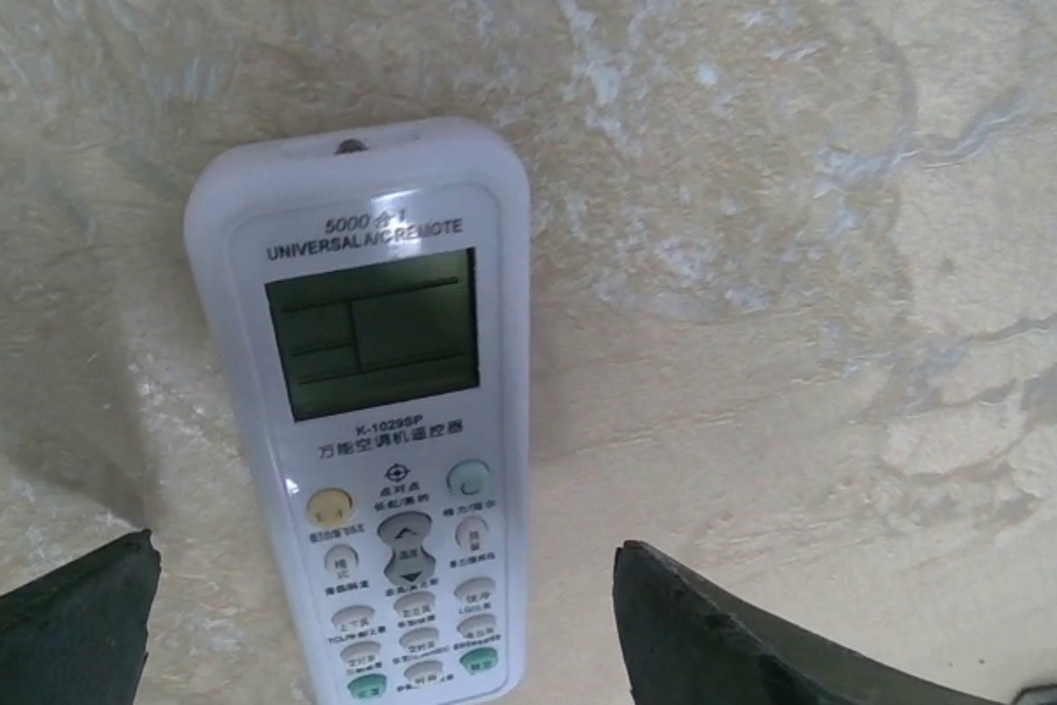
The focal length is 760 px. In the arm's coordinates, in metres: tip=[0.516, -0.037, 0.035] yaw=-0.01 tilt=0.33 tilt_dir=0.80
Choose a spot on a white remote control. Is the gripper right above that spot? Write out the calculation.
White remote control: at (356, 228)
Where the gripper would land: (386, 550)
Offset right in the picture ≈ -0.004 m
Offset up in the picture ≈ 0.068 m
Picture right, in the arm's axes = (cos(yaw), sin(yaw)) = (cos(-0.01), sin(-0.01)) = (1.000, -0.010)
Picture up, in the arm's axes = (-sin(yaw), cos(yaw)) = (0.010, 1.000)
Move = offset right * picture right + offset up * picture up = -0.004 * (1.000, -0.010) + 0.068 * (0.010, 1.000) = (-0.003, 0.068) m
Goal = tip + move = (0.516, -0.037) + (-0.003, 0.068) = (0.513, 0.031) m
Distance to move = sqrt((-0.003)^2 + 0.068^2) = 0.068 m
Lined up (within 0.02 m)? 0.068 >= 0.02, so no
